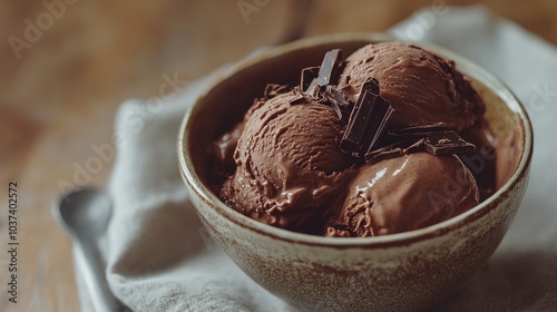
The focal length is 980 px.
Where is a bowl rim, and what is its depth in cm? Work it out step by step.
Pixel: (374, 240)
Opposite edges: (181, 159), (531, 143)
Span in the image = √((531 - 181)² + (159 - 143)²) = 350 px
True span ≈ 12.1 cm
Depth = focal length · true span / span in the image = 980 · 12.1 / 350 = 33.9 cm
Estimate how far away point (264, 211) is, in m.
0.348
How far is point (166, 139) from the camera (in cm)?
45.2
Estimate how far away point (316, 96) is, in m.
0.364
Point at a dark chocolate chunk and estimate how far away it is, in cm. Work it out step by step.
Pixel: (367, 120)
Opposite edges: (354, 155), (378, 84)
Span in the image = √((378 - 354)² + (155 - 84)²) = 75 px
True span ≈ 2.7 cm
Depth = focal length · true span / span in the image = 980 · 2.7 / 75 = 35.3 cm
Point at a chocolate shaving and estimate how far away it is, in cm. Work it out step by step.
Pixel: (432, 139)
Opposite edges: (389, 133), (475, 146)
Span in the image = √((475 - 389)² + (146 - 133)²) = 87 px
True span ≈ 3.1 cm
Depth = focal length · true span / span in the image = 980 · 3.1 / 87 = 34.9 cm
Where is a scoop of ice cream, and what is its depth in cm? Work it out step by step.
Pixel: (404, 195)
Opposite edges: (331, 221), (472, 176)
Span in the image = √((472 - 331)² + (221 - 176)²) = 148 px
True span ≈ 5.1 cm
Depth = focal length · true span / span in the image = 980 · 5.1 / 148 = 33.8 cm
